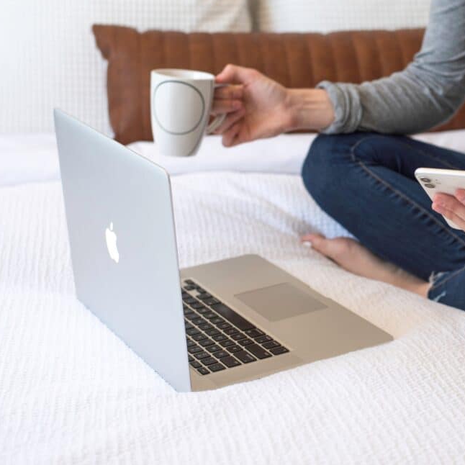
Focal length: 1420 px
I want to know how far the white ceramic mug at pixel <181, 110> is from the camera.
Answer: About 175.0 centimetres
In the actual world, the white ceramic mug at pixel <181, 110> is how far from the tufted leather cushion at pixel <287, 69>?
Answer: About 55.5 centimetres
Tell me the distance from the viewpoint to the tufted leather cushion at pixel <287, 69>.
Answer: About 228.9 centimetres
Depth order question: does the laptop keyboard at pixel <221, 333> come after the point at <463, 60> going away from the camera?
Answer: No
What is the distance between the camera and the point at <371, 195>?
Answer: About 186.7 centimetres
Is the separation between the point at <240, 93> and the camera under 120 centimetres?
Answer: No
